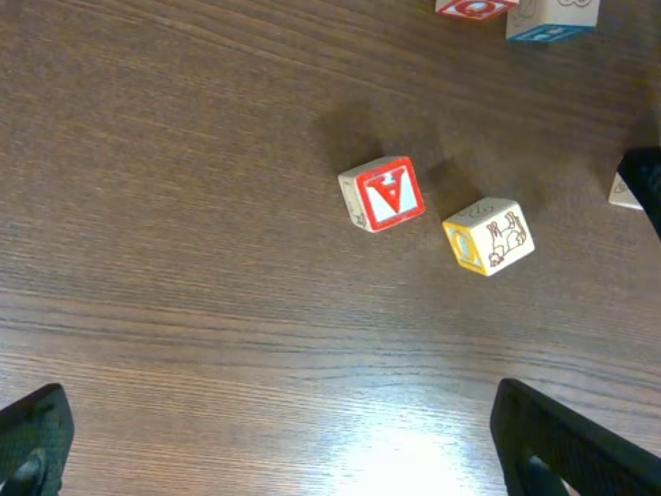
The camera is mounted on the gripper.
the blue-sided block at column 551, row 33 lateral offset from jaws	140 millimeters right.
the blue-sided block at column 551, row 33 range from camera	232 millimeters.
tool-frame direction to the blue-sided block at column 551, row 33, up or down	Up.
